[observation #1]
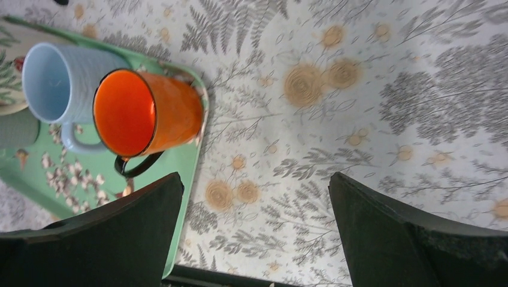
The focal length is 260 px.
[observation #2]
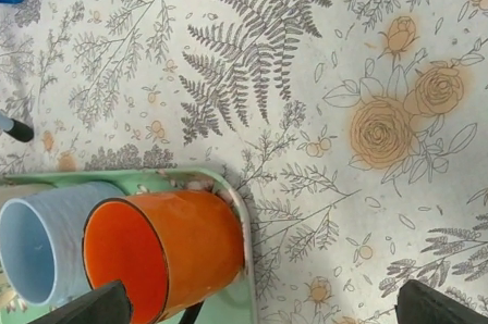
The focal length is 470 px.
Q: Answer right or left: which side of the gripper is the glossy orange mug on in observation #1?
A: left
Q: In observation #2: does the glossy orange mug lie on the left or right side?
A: left
